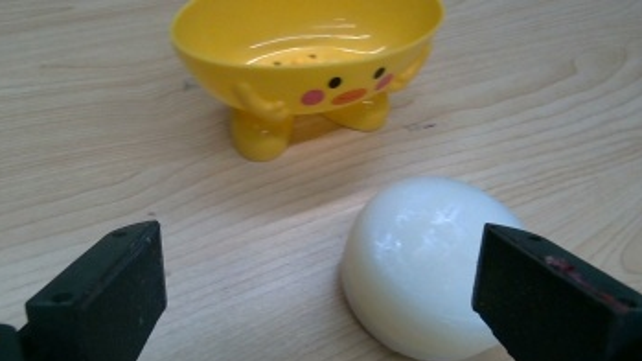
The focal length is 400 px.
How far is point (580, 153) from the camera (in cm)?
21.9
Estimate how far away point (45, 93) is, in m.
0.21
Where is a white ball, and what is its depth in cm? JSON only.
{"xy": [424, 267], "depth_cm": 13.0}
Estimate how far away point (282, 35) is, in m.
0.21
